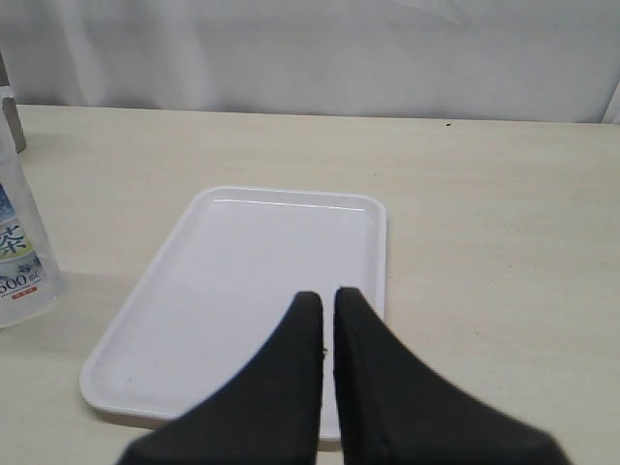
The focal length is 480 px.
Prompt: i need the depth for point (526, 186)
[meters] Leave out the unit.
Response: 0.535

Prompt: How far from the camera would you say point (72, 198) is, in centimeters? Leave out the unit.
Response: 53.7

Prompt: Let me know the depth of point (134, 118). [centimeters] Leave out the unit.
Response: 71.7

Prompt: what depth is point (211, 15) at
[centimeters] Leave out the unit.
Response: 65.9

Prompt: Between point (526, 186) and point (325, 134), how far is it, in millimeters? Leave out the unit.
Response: 264

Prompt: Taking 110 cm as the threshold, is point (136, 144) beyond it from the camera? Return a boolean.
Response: False

